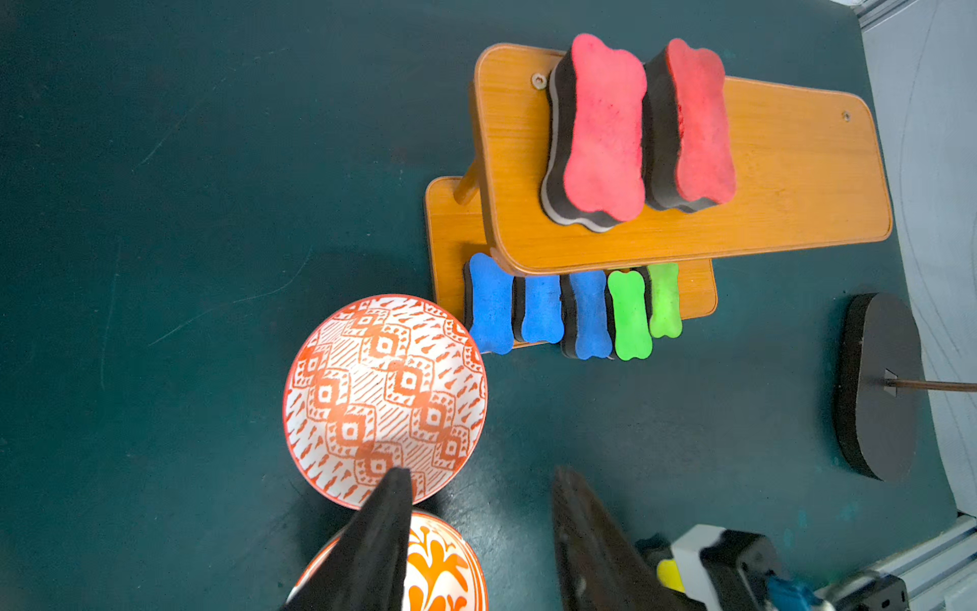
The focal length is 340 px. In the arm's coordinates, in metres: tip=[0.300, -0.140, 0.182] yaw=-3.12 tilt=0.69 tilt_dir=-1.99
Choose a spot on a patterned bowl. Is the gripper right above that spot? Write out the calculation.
Patterned bowl: at (384, 387)
Where the gripper would land: (410, 404)
Offset right in the image: about -0.019 m
Offset up in the image: about 0.011 m
Image right, in the arm's axes = (cos(yaw), sin(yaw)) = (cos(-3.12), sin(-3.12)) = (-1.000, -0.022)
Image up, in the arm's axes = (-sin(yaw), cos(yaw)) = (0.022, -1.000)
Move = offset right * image right + offset up * image up = -0.019 * (-1.000, -0.022) + 0.011 * (0.022, -1.000) = (0.019, -0.011) m
Target = tip + move = (0.300, -0.140) + (0.019, -0.011) = (0.319, -0.151) m
Distance to move = sqrt(0.019^2 + (-0.011)^2) = 0.022 m
Lined up (within 0.02 m)? 0.022 >= 0.02, so no
